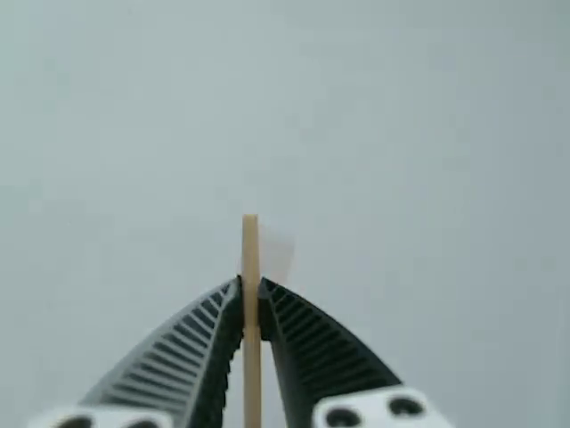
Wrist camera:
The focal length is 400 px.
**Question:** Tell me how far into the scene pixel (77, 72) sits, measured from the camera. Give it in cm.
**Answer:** 36.8 cm

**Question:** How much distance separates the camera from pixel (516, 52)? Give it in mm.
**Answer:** 463 mm

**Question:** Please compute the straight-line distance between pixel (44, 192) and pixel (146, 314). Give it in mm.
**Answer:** 147 mm

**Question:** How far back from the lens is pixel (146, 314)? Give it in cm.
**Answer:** 39.1 cm

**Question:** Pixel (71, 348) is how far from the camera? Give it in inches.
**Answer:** 14.8 in

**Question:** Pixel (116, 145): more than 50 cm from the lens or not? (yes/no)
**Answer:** no

